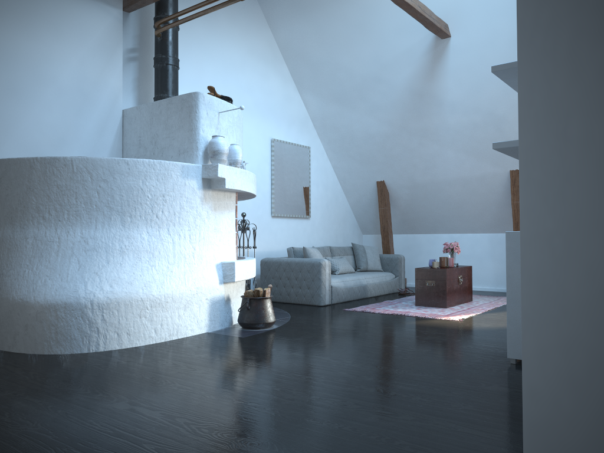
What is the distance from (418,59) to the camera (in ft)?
23.7

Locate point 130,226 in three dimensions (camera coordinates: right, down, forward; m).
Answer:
(-1.49, 0.00, 4.56)

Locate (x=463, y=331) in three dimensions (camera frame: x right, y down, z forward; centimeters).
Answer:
(152, 98, 492)

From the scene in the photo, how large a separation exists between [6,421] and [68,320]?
5.11 feet

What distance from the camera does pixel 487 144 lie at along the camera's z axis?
7.57m

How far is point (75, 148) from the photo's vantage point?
17.4ft

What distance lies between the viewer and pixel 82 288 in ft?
13.5

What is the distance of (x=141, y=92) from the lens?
6.15m

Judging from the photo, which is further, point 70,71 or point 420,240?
point 420,240

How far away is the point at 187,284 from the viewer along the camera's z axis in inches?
186

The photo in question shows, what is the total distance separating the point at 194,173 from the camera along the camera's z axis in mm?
4962

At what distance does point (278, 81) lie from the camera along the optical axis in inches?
321

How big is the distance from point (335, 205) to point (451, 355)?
5667 mm

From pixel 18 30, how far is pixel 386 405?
15.3 ft

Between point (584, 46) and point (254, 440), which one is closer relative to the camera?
point (584, 46)

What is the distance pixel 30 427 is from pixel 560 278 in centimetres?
236

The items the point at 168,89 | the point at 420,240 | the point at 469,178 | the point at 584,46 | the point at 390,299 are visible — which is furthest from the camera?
the point at 420,240

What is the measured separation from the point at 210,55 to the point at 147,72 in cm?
113

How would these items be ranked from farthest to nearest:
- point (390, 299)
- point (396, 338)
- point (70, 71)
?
point (390, 299) → point (70, 71) → point (396, 338)

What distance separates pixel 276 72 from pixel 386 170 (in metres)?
2.40

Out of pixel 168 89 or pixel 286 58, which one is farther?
pixel 286 58

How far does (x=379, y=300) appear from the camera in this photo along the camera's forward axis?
7.39 meters

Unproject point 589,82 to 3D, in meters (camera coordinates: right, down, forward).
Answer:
(0.76, -0.38, 1.39)
